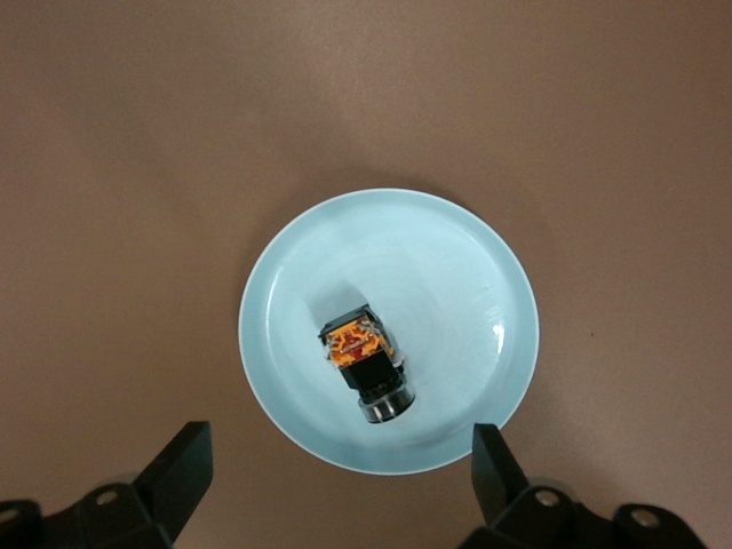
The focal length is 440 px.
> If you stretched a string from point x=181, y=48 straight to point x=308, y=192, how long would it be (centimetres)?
11.4 centimetres
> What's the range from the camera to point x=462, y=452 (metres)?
0.288 metres
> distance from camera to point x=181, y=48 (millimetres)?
265 millimetres
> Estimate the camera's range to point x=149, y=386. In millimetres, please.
309 millimetres
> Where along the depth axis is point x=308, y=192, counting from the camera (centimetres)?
27.8 centimetres
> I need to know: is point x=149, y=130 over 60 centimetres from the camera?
no
